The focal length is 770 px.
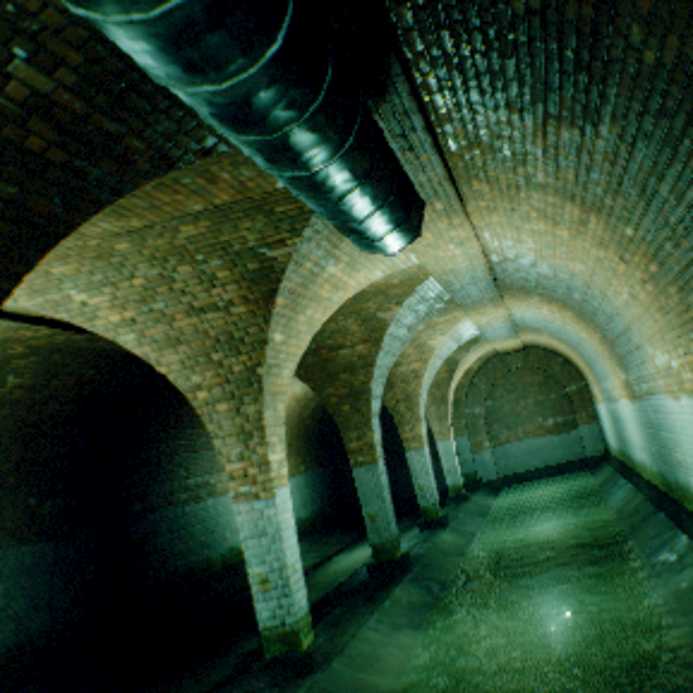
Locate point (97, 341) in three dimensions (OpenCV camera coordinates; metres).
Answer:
(-3.24, -0.10, 10.67)

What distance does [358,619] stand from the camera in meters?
10.1

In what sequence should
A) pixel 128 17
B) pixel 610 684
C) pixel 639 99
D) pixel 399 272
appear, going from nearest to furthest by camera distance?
1. pixel 128 17
2. pixel 639 99
3. pixel 610 684
4. pixel 399 272

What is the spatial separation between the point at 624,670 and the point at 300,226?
16.5 feet

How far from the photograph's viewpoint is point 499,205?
8.06 meters

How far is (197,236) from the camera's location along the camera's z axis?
7.17 meters

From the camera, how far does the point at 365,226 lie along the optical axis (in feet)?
15.6

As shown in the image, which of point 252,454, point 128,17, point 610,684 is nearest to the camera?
point 128,17

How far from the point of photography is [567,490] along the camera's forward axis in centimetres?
2316

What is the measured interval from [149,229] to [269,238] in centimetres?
106

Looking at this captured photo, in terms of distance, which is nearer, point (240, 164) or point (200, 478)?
point (240, 164)

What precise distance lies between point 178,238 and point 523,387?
2188 cm

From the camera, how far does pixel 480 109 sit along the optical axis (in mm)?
5454

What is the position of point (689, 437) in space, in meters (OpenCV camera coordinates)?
(4.13, 1.08, 8.85)

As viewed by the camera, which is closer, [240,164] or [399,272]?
[240,164]

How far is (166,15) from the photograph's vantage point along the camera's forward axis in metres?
2.27

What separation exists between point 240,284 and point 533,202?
10.1 feet

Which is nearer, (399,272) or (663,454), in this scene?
(399,272)

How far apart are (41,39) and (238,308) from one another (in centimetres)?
448

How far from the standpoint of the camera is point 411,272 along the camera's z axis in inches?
430

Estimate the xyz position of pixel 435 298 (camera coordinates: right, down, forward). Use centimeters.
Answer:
(157, -85, 1306)

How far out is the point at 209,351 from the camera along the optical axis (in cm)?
824

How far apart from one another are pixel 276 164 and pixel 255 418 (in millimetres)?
5116
